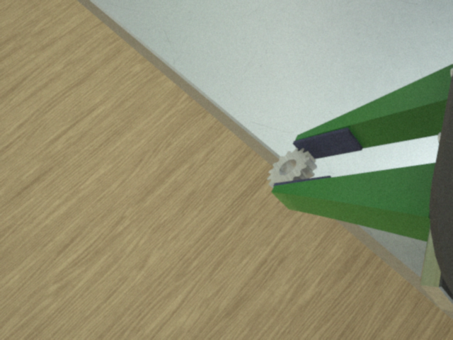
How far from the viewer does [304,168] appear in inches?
7.46

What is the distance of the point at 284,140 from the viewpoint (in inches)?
12.21

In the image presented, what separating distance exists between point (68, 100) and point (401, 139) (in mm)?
1209

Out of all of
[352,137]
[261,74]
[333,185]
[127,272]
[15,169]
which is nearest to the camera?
[333,185]

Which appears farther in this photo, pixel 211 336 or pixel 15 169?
pixel 15 169

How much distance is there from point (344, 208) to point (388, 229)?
19 mm

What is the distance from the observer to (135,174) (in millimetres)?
1086

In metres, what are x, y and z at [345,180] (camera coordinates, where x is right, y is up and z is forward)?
(0.052, -0.005, 0.153)

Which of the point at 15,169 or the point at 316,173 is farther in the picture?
the point at 15,169

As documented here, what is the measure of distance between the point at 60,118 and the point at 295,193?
1.161 metres

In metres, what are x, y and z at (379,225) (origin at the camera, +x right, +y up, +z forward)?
(0.063, -0.023, 0.143)

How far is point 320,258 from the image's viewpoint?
99.1cm

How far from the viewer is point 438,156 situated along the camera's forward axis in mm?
108

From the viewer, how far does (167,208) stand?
3.436 ft

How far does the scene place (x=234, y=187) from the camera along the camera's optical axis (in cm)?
106.8

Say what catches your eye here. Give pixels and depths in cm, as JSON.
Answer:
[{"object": "gear", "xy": [289, 164], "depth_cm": 20.7}]

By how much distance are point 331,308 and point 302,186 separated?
35.11 inches

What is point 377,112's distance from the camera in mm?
168
